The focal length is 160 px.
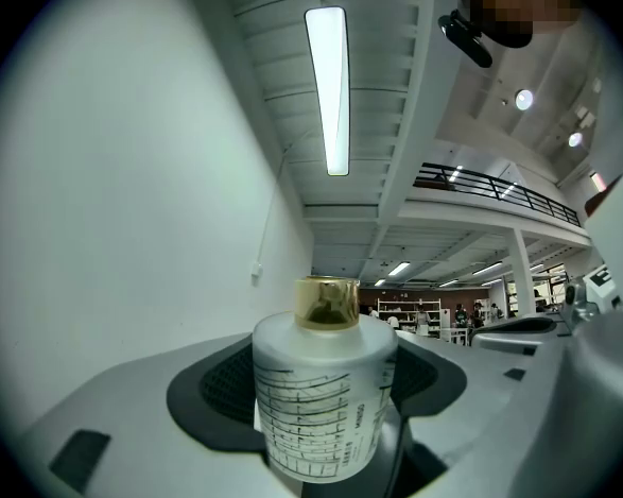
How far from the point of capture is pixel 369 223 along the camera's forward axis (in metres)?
2.67

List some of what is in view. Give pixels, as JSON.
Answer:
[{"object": "bottle", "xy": [317, 409]}, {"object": "gold cap", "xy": [325, 303]}]

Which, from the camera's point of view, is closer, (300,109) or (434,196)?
(300,109)

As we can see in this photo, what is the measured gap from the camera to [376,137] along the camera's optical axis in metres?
1.25

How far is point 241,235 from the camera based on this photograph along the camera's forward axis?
37.47 inches

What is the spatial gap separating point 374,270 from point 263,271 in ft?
13.15

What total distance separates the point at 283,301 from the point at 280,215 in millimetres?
907

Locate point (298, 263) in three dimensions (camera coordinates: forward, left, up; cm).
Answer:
(222.3, 17.9, -20.7)

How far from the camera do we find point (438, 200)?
1.86m

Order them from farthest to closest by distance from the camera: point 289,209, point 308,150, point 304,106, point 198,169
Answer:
point 289,209 > point 308,150 > point 304,106 > point 198,169

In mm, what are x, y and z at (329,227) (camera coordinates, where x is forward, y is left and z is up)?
(2977, -336, 401)

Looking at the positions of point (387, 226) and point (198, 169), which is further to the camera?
point (387, 226)

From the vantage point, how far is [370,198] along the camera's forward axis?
2.04 m

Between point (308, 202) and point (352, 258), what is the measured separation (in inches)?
100.94

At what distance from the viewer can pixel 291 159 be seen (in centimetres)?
161.4

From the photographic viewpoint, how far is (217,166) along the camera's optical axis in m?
0.70

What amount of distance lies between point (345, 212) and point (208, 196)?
188.0cm

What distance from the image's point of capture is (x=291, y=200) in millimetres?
1828
